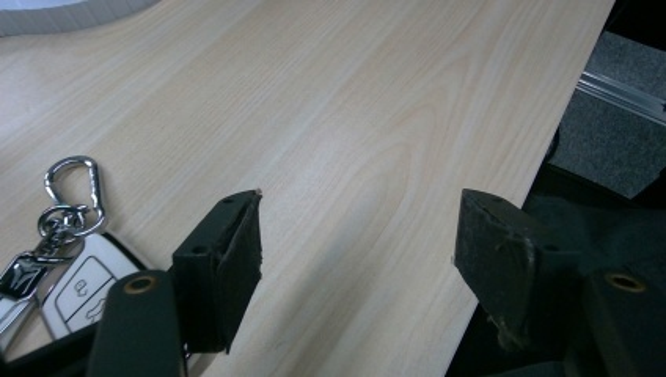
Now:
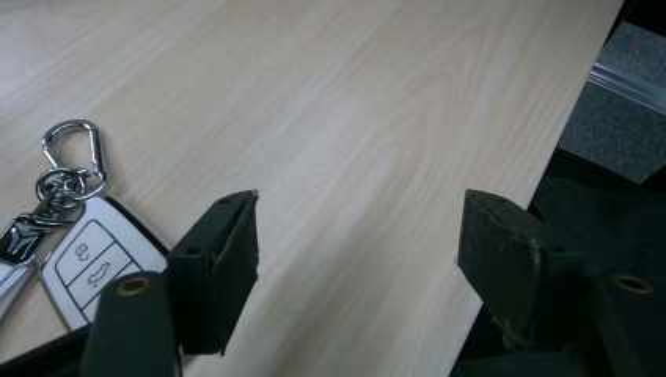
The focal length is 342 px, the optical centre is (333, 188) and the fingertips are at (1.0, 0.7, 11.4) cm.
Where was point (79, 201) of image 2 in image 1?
[78, 237]
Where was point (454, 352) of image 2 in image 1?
out of view
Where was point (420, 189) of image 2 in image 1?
[404, 219]
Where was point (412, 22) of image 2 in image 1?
[398, 54]
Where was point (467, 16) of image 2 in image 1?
[451, 47]
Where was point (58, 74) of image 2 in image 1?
[61, 111]
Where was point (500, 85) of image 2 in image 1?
[482, 116]
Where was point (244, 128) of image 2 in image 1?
[236, 161]
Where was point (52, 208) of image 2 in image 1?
[53, 243]
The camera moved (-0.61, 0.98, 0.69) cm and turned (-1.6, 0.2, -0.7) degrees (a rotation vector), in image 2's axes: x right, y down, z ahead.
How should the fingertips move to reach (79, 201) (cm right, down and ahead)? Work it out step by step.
In image 1: (78, 237)
Lens distortion: small
Without the rotation = (78, 237) rotated by (1.6, -0.2, 0.7) degrees = (77, 224)
Parallax in y = 224 - 201 = 23 px
Pixels from centre = 224 - 188 = 36 px
Depth = (focal length × move down - pixels from centre × move ahead) / parallax = (342 × 0.98 - 36 × 0.69) / 23 = (335.16 - 24.84) / 23 = 310.32 / 23 = 13.5 cm
Right of the camera = (x - centre x) × depth / focal length = (79 - 333) × 13.5 / 342 = -10.0 cm
Down from the camera = (y - centre y) × depth / focal length = (201 - 188) × 13.5 / 342 = 0.5 cm
From the fingertips = (right, down, depth) - fingertips = (-10.0, 0.5, 13.5) - (1.0, 0.7, 11.4) = (-11.0, -0.2, 2.1) cm
Is that point where the fingertips would close? no
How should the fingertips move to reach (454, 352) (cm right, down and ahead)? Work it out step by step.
In image 1: out of view, so can't triangulate
Depth by eye ≈ 12.4 cm
Right of the camera = (x - centre x) × depth / focal length = (454 - 333) × 12.4 / 342 = 4.4 cm
Down from the camera = (y - centre y) × depth / focal length = (352 - 188) × 12.4 / 342 = 5.9 cm
From the fingertips = (right, down, depth) - fingertips = (4.4, 5.9, 12.4) - (1.0, 0.7, 11.4) = (3.4, 5.2, 1.0) cm
Is that point where the fingertips would close? no
